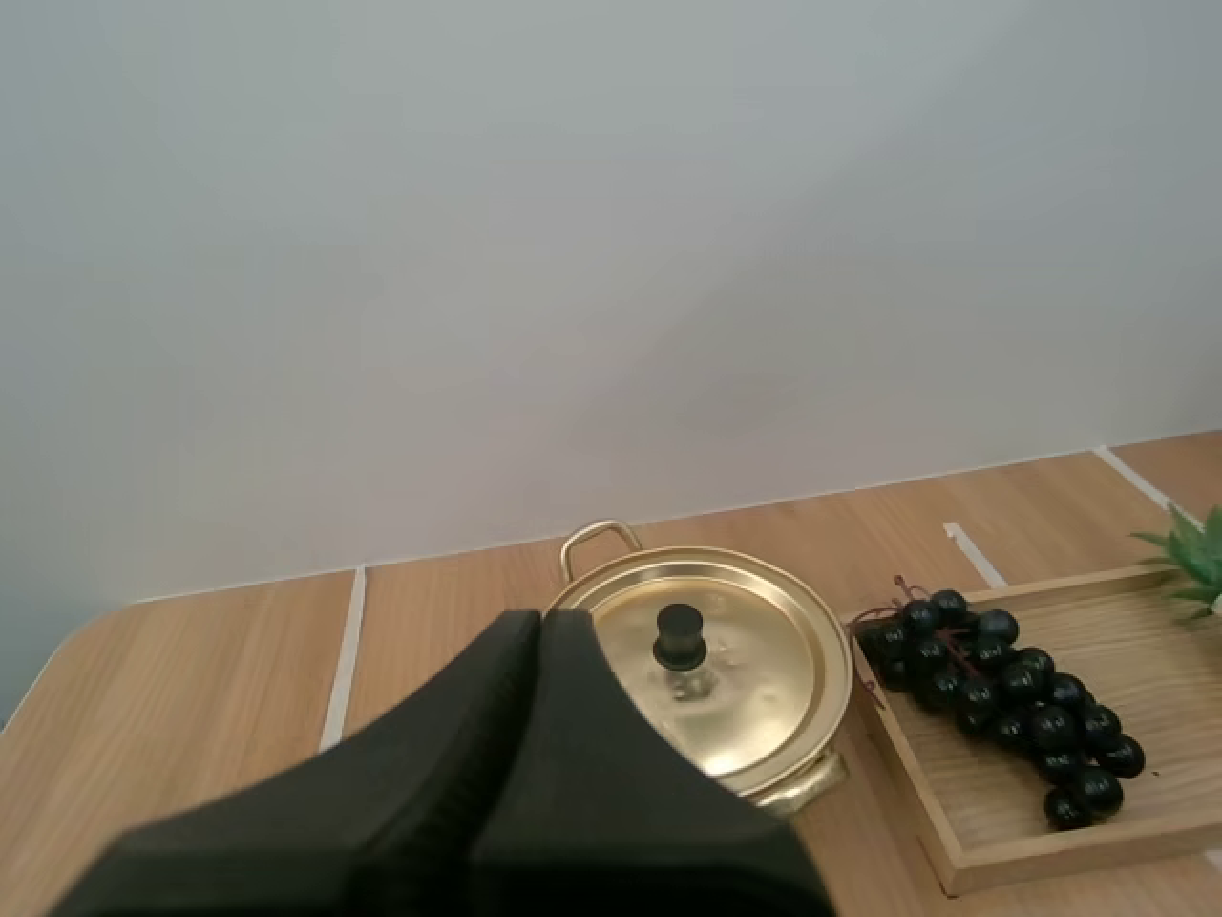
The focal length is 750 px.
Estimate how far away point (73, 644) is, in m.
0.534
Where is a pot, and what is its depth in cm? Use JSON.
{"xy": [722, 648], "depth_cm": 38.8}
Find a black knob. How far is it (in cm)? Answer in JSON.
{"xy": [680, 650], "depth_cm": 37.2}
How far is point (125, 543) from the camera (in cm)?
53.7
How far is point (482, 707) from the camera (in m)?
0.085
